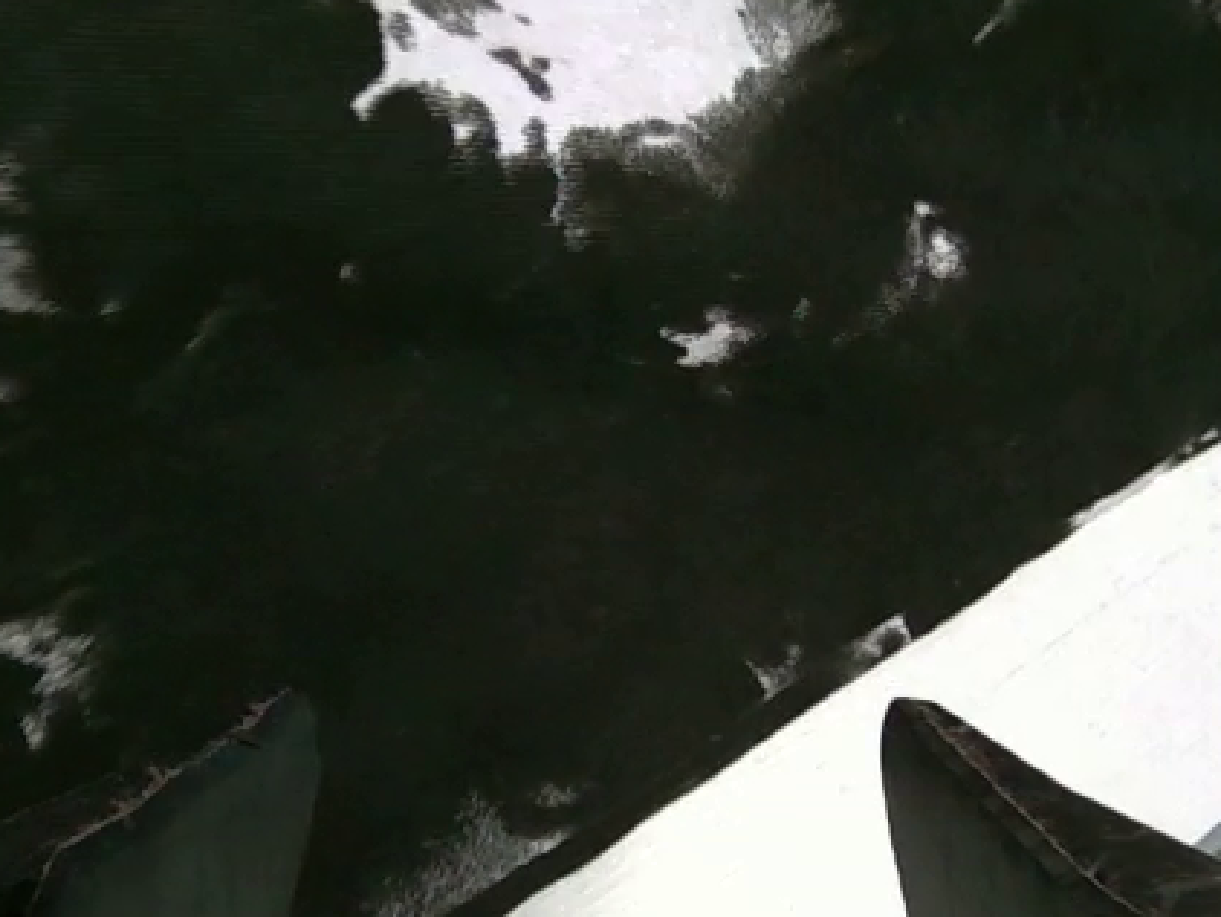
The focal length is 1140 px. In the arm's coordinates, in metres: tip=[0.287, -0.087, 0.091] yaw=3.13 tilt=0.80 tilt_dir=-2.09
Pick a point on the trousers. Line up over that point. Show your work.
Trousers: at (455, 472)
Spot straight below the gripper: (446, 621)
Gap right in the picture ~ 0.001 m
Gap up in the picture ~ 0.028 m
Picture right, in the arm's axes = (cos(yaw), sin(yaw)) = (cos(3.13), sin(3.13)) = (-1.000, 0.012)
Picture up, in the arm's axes = (-sin(yaw), cos(yaw)) = (-0.012, -1.000)
Move = gap right * picture right + gap up * picture up = 0.001 * (-1.000, 0.012) + 0.028 * (-0.012, -1.000) = (-0.001, -0.028) m
New position = tip + move = (0.287, -0.087) + (-0.001, -0.028) = (0.286, -0.115) m
Length of the move = sqrt((-0.001)**2 + (-0.028)**2) = 0.028 m
Already lined up (within 0.02 m)? 0.028 >= 0.02, so no
